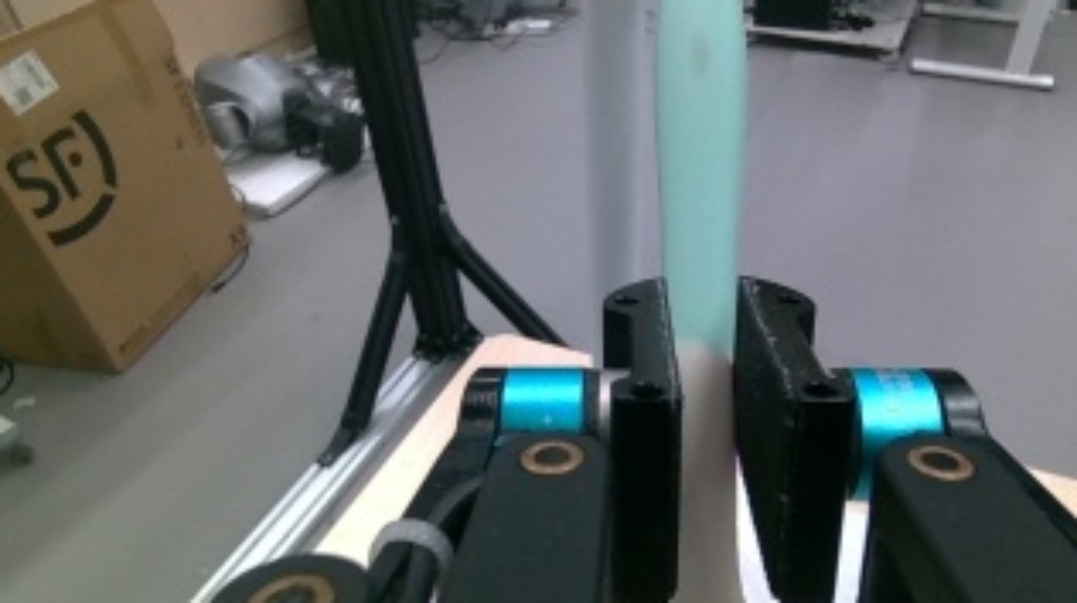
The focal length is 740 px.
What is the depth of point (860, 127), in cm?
227.8
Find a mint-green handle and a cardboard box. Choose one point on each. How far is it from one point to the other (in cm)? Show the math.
Mint-green handle: at (693, 260), depth ~ 10.6 cm
Cardboard box: at (76, 226), depth ~ 139.8 cm
Difference across the image ~ 107.5 cm
Depth difference = 139.8 - 10.6 = 129.2 cm
Total distance = sqrt(difference across the image**2 + depth difference**2) = sqrt(107.5**2 + 129.2**2) = 168.1 cm
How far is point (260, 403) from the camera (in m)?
1.46
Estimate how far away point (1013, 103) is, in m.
2.39
